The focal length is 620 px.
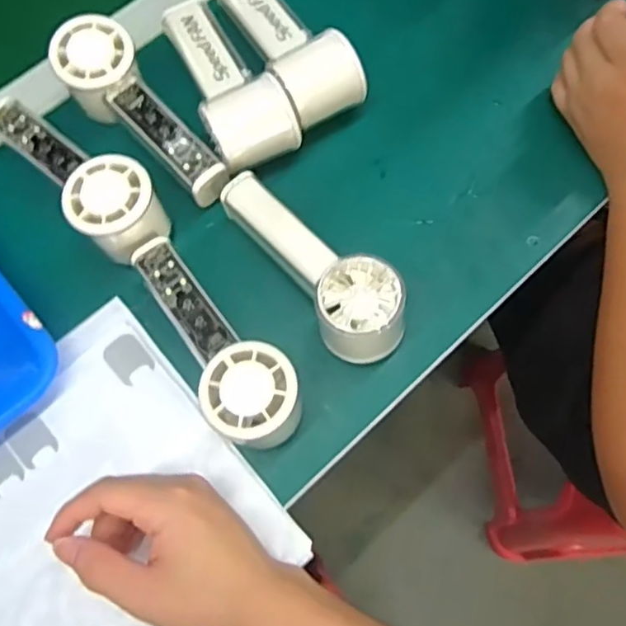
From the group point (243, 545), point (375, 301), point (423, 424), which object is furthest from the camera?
point (423, 424)

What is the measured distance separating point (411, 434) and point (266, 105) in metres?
0.788

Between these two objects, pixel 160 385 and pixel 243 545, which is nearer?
pixel 243 545

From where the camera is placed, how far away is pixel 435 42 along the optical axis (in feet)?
1.628

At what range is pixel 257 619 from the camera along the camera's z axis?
0.341 m

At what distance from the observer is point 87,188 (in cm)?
40.7

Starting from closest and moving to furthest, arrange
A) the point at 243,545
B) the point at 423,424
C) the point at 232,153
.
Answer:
the point at 243,545 < the point at 232,153 < the point at 423,424

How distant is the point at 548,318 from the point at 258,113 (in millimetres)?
357

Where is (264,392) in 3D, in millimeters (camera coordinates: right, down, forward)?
(-28, 46, 366)

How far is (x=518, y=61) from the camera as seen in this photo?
485mm

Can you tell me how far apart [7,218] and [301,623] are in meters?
0.346

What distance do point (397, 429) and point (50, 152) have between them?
80.7 cm

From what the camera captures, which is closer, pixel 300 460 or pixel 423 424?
pixel 300 460

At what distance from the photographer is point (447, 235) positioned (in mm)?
453

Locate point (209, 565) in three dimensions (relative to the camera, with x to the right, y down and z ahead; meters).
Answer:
(-0.055, 0.133, 0.334)

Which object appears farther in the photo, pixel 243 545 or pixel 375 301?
pixel 375 301

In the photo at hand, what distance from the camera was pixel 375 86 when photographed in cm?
48.3

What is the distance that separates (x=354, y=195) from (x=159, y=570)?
11.08 inches

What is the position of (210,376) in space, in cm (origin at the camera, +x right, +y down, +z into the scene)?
(-6.1, 3.8, 37.3)

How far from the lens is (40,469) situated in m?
0.412

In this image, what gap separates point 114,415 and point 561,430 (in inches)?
17.15

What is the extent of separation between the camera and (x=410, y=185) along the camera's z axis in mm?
464

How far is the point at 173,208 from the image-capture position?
471mm
